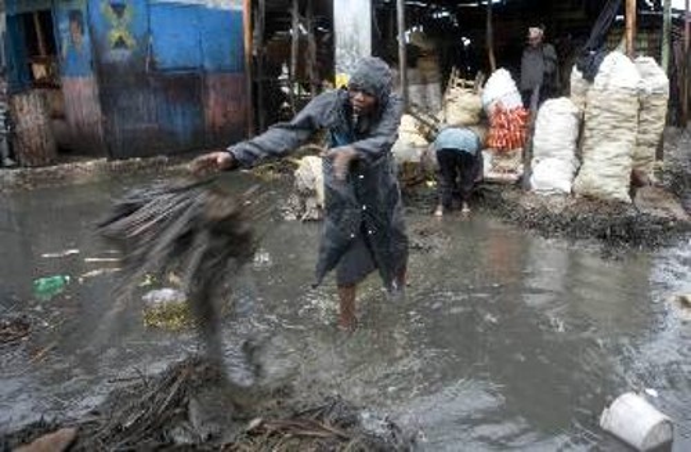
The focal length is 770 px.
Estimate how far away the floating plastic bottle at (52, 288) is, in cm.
610.2
